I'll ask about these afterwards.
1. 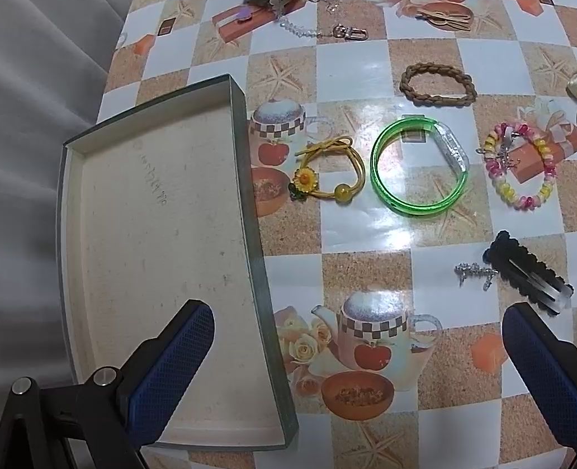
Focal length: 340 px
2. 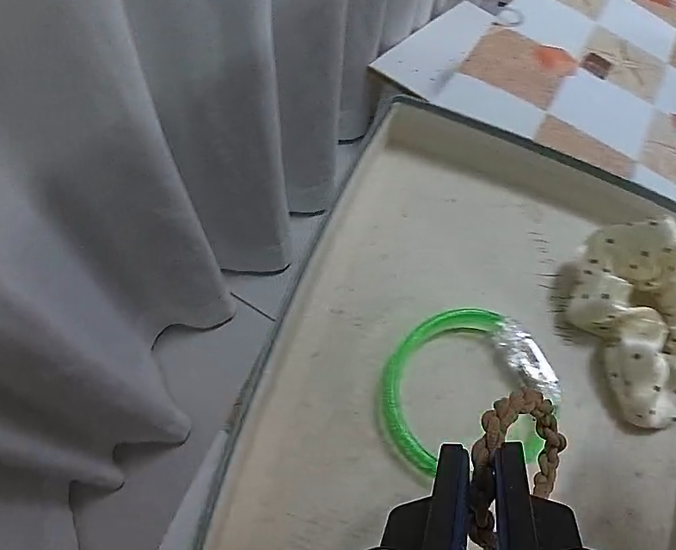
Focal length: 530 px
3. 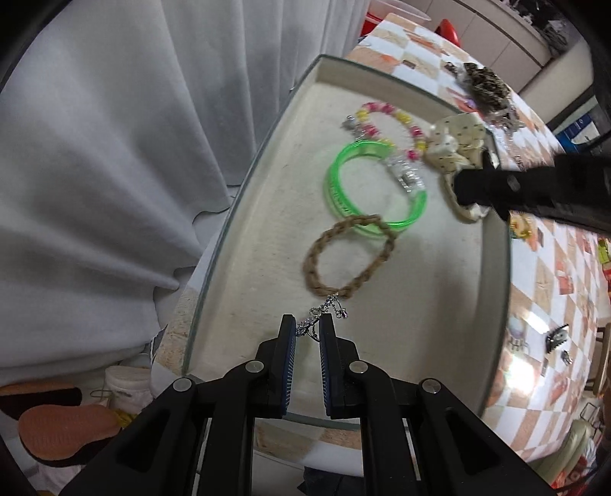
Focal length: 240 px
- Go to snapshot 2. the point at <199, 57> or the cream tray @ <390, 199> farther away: The point at <199, 57>.
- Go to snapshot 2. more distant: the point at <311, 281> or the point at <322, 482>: The point at <311, 281>.
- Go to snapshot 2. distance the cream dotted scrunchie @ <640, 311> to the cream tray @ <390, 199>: 13.8 centimeters.
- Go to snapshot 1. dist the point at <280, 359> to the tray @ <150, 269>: 13.8 centimeters.
